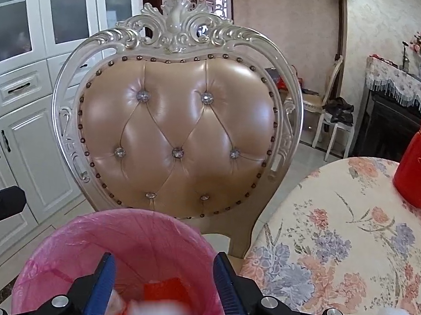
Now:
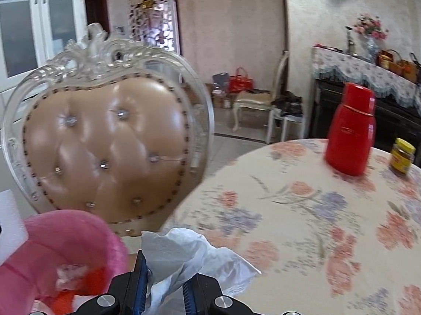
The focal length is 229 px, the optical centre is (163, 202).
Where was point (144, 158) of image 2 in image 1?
[225, 153]
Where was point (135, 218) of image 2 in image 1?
[197, 216]
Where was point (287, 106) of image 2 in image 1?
[339, 113]
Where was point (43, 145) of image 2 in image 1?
[104, 119]
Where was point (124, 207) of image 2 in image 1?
[189, 203]
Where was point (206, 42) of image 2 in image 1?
hidden
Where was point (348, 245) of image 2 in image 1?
[416, 285]
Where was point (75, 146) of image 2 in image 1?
[145, 127]
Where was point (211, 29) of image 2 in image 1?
[265, 22]
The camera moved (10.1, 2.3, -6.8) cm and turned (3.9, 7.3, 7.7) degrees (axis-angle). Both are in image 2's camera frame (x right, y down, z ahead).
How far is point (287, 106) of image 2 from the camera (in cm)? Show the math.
Same point in image 1: (339, 113)
Lens distortion: too large to triangulate
Estimated depth ≈ 188.5 cm
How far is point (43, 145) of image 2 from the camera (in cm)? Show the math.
Same point in image 1: (104, 119)
Lens distortion: too large to triangulate
Estimated depth ≈ 49.4 cm
